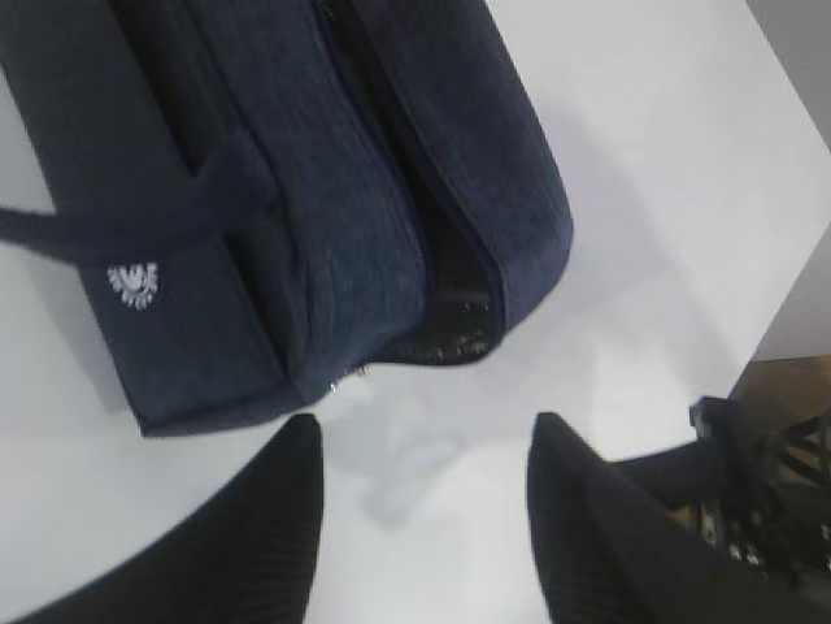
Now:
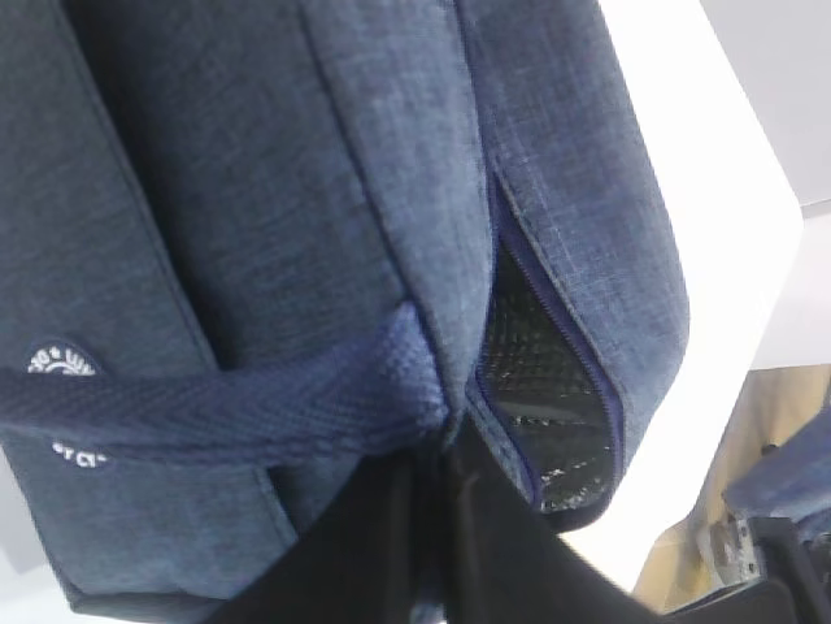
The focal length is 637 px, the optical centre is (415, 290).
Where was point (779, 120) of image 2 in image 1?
[814, 91]
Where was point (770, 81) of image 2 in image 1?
[802, 53]
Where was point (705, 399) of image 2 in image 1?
[708, 347]
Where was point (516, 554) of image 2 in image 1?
on the gripper
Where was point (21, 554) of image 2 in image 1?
[106, 395]
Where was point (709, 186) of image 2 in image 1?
[725, 152]
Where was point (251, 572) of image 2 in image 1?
[231, 352]
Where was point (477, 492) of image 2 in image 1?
on the gripper
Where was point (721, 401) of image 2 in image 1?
[725, 350]
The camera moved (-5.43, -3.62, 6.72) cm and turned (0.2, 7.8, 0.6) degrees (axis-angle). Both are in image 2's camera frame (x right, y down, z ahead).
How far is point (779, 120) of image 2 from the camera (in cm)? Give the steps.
In image 1: (814, 91)
Lens distortion: small
Corrected for the turn = (814, 91) rotated by (-0.2, -7.8, -0.6) degrees = (700, 104)
Disparity in x = 700 - 779 = -79 px
Pixels from centre = 700 - 415 = 285 px
Depth = (focal length * move right - pixels from centre * move ahead) / disparity = (637 * (-5.43) - 285 * 6.72) / (-79) = (-3458.91 - 1915.2) / (-79) = -5374.11 / (-79) = 68.0 cm
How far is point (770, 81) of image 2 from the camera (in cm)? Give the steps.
In image 1: (802, 53)
Lens distortion: small
Corrected for the turn = (802, 53) rotated by (-0.2, -7.8, -0.6) degrees = (689, 68)
Disparity in x = 689 - 770 = -81 px
Pixels from centre = 689 - 415 = 274 px
Depth = (focal length * move right - pixels from centre * move ahead) / disparity = (637 * (-5.43) - 274 * 6.72) / (-81) = (-3458.91 - 1841.28) / (-81) = -5300.19 / (-81) = 65.4 cm
